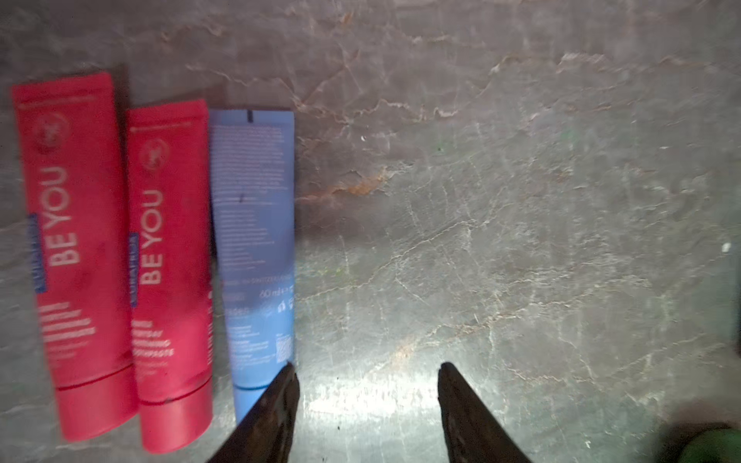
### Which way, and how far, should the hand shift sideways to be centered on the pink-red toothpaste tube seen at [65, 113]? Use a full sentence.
The left/right displacement of the pink-red toothpaste tube seen at [65, 113] relative to the tool tip is 139mm to the left.

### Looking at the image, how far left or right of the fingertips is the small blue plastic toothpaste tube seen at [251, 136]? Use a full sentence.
Measured sideways from the fingers, the position of the small blue plastic toothpaste tube seen at [251, 136] is 61mm to the left.

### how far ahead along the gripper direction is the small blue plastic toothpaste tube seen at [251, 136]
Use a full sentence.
Measured along the approach axis, the fingertips are short of the small blue plastic toothpaste tube seen at [251, 136] by 79mm.

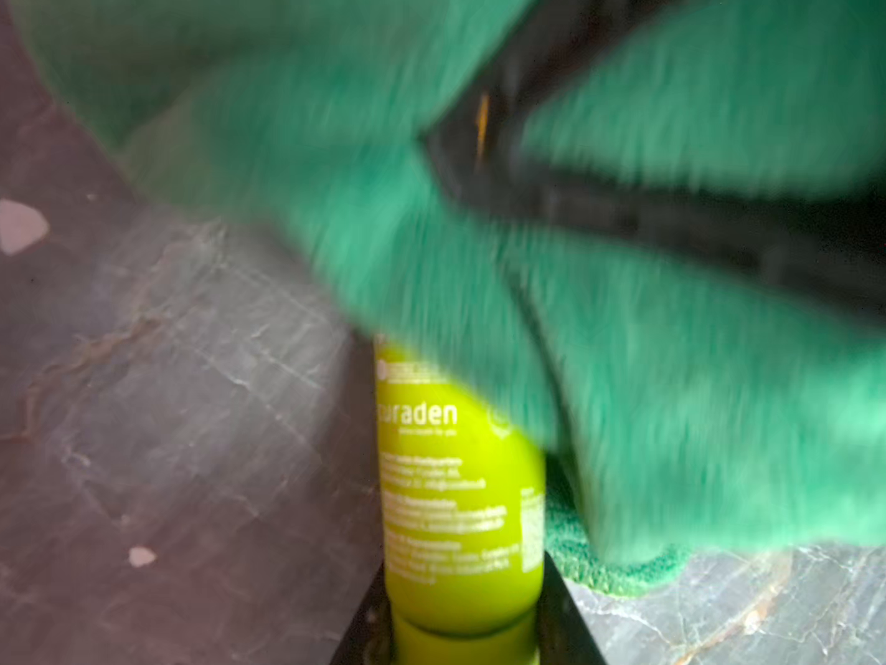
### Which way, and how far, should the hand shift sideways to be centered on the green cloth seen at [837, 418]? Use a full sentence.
The left/right displacement of the green cloth seen at [837, 418] relative to the tool tip is 59mm to the right.

